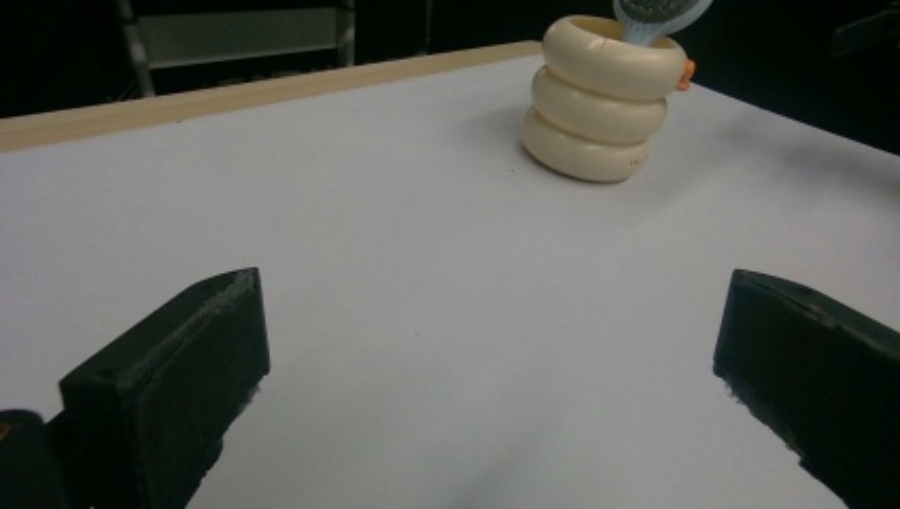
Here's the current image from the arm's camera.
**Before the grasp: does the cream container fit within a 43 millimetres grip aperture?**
no

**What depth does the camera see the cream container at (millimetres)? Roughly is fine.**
305 millimetres

